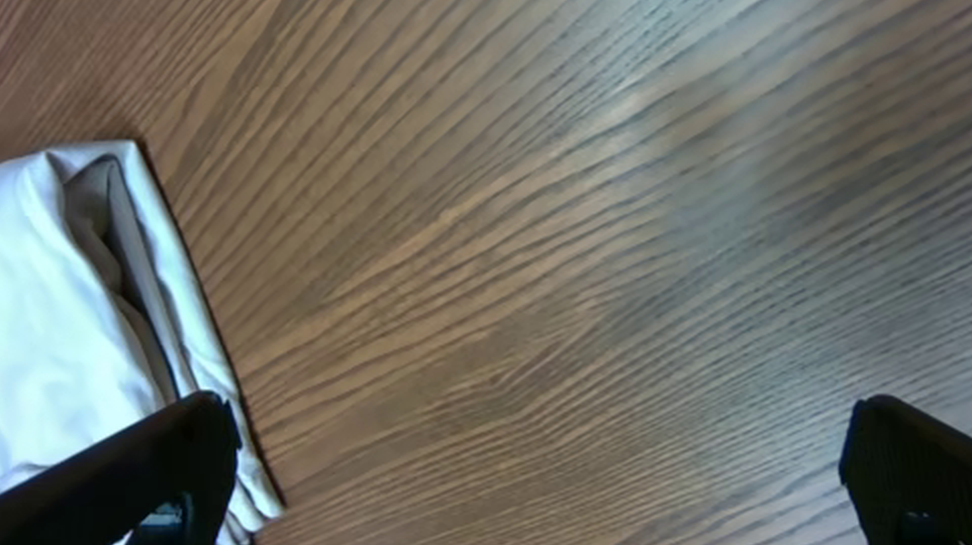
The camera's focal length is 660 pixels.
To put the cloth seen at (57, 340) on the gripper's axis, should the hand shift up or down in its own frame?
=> You'd move down.
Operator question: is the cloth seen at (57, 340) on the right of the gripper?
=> Nope.
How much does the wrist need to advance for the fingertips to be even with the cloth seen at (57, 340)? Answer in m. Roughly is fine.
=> Something like 0.20 meters.
